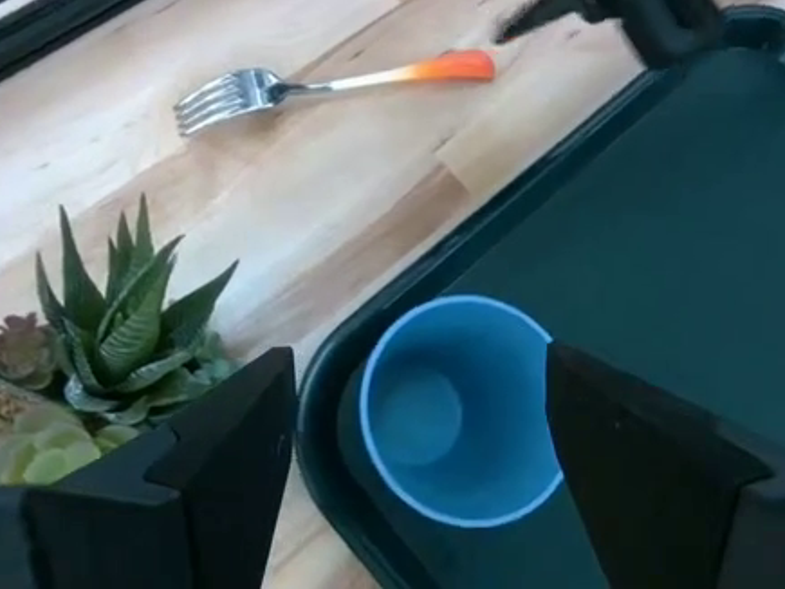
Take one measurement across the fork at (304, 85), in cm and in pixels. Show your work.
Physical size ≈ 19.8 cm
Endpoints: (176, 109), (486, 52)
Size in the image = √((486 - 176)² + (109 - 52)²) = 315 px
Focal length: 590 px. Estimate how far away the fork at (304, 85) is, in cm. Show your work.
Distance = focal length · physical size / size in the image = 590 · 19.8 / 315 = 37.1 cm
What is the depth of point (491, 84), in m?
0.38
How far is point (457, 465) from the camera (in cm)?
28.9
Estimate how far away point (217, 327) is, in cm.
31.3
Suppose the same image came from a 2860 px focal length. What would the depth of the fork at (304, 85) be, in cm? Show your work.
Distance = focal length · physical size / size in the image = 2860 · 19.8 / 315 = 179.8 cm
